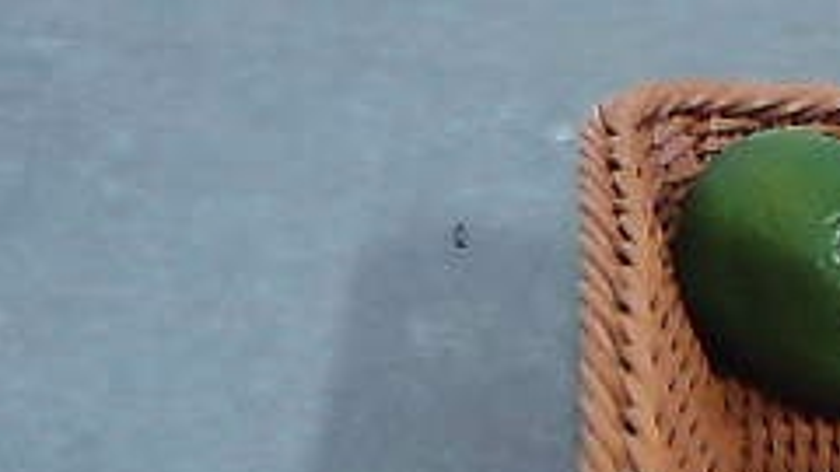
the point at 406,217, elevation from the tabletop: 0.0 cm
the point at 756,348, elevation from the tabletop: 2.7 cm
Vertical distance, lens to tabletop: 20.9 cm
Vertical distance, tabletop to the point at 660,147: 5.6 cm
